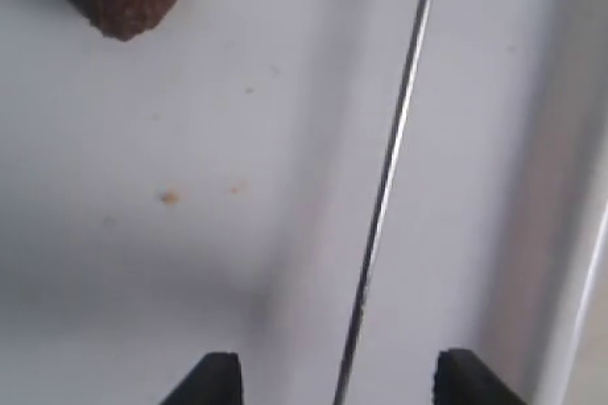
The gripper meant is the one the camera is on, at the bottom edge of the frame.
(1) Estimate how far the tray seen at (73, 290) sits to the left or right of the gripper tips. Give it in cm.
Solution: left by 5.8 centimetres
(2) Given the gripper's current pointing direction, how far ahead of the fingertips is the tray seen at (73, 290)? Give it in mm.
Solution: about 28 millimetres
